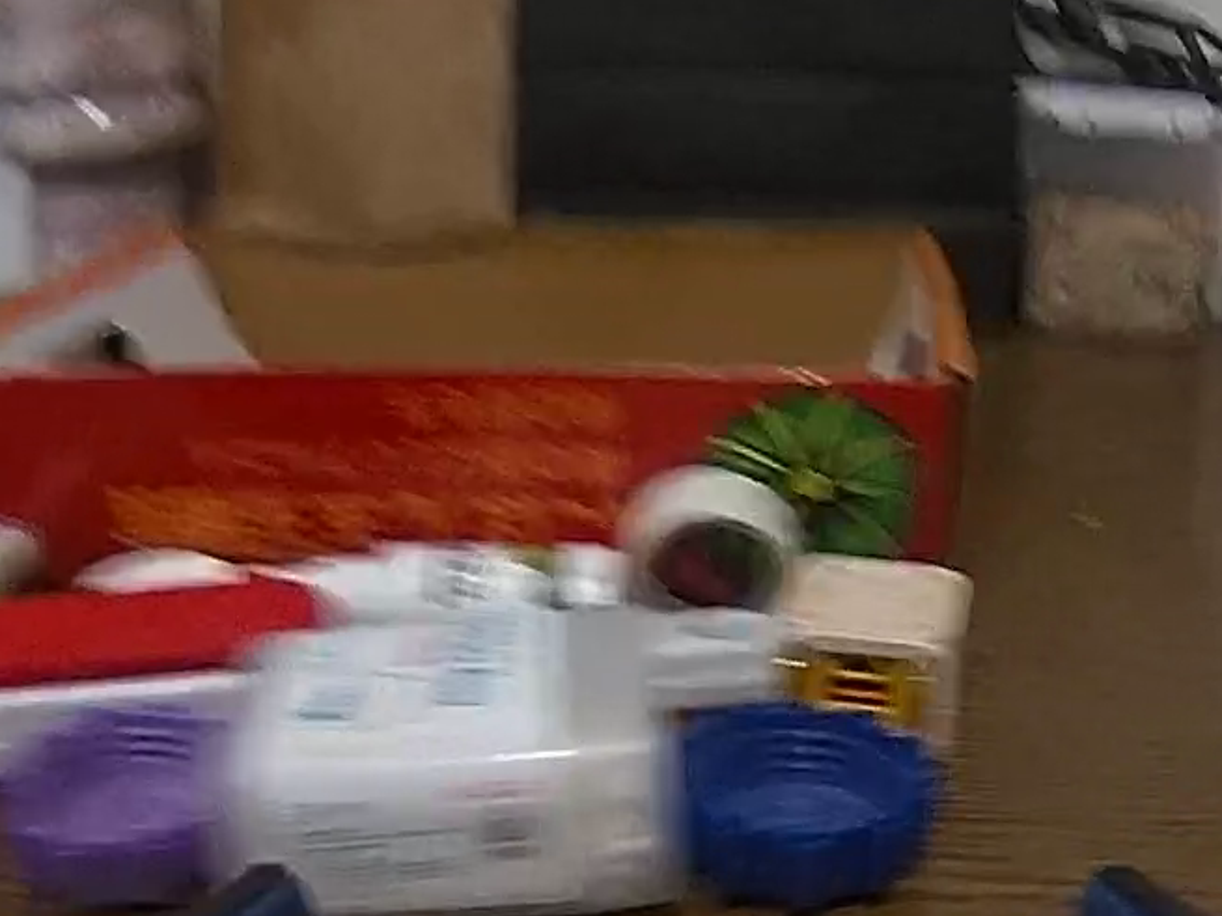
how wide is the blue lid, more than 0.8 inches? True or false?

true

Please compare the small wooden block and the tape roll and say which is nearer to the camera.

small wooden block

